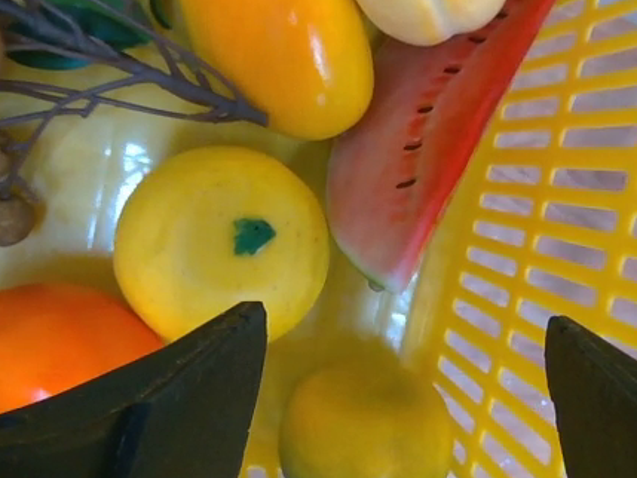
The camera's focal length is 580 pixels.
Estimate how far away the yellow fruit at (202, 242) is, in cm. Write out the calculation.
Real size ≈ 7.4 cm
Opposite edges: (114, 244), (327, 241)
Size in the image = √((327 - 114)² + (244 - 241)²) = 213 px
Depth = focal length · real size / size in the image = 580 · 7.4 / 213 = 20.2 cm
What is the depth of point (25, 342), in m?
0.188
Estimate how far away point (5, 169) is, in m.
0.211
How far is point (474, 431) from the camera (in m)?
0.258
